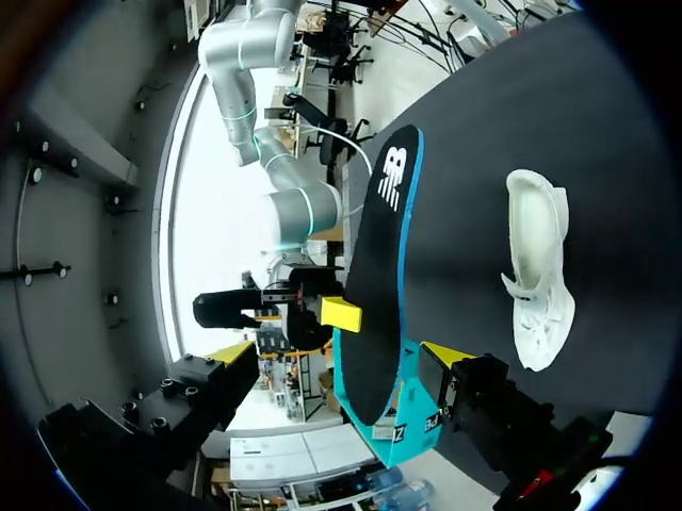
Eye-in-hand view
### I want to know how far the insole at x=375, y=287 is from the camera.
0.17 meters.

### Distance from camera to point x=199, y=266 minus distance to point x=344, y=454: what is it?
0.61 meters.

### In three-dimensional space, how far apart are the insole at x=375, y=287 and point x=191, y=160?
3.68 meters.

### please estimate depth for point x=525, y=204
0.22 meters.

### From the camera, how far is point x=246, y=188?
2.94 meters.

